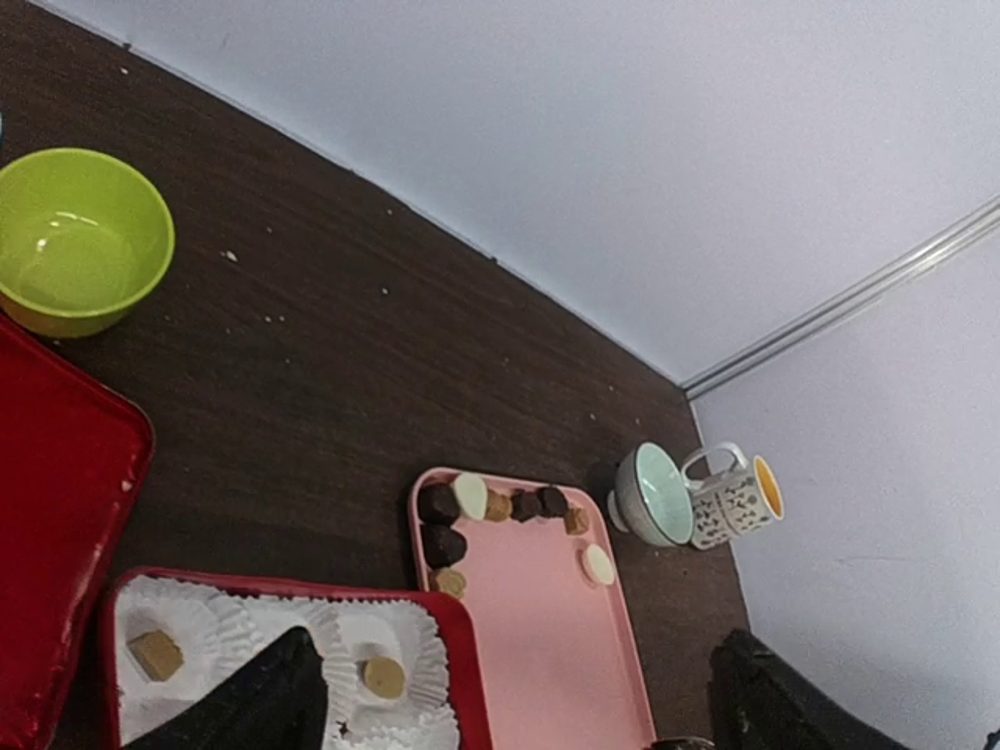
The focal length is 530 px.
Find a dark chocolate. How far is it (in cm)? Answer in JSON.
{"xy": [439, 508], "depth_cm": 34.0}
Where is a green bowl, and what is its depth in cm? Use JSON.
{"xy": [85, 222], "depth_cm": 22.8}
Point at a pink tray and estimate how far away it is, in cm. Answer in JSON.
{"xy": [564, 683], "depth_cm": 36.1}
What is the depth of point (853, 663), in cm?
57.9
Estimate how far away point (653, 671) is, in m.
0.451
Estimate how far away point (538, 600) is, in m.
0.387
